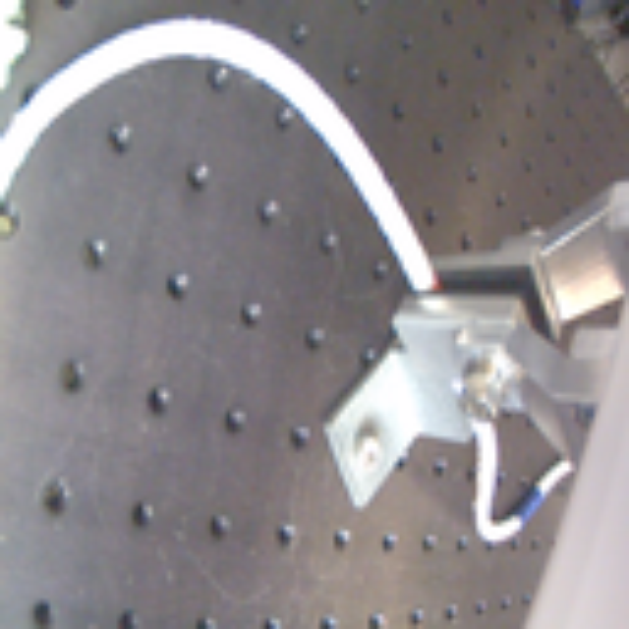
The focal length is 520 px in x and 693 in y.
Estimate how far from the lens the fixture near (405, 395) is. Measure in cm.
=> 19.2 centimetres.
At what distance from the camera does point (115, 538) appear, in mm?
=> 129 millimetres.
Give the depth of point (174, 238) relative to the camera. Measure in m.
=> 0.141 metres.
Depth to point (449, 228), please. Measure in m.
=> 0.214 metres.
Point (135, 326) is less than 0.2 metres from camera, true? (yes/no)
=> Yes.
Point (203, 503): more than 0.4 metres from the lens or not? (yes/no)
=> No.
